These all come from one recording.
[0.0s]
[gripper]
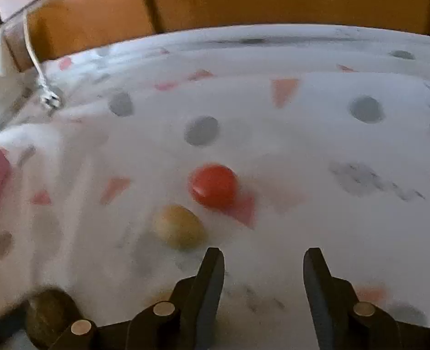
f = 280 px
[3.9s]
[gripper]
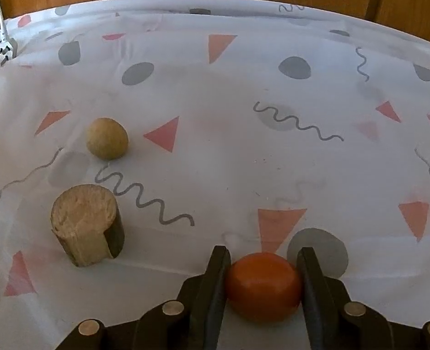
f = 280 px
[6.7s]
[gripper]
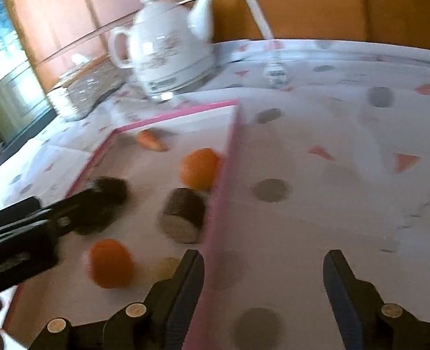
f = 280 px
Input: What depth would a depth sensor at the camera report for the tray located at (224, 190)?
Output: About 22.5 cm
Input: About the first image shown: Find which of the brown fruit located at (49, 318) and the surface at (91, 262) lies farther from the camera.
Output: The surface at (91, 262)
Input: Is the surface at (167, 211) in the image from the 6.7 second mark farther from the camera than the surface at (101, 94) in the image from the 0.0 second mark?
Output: No
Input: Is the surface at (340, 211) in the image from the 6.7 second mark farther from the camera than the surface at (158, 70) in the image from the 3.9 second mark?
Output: No
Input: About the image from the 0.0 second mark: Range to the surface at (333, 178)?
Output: About 17.7 cm
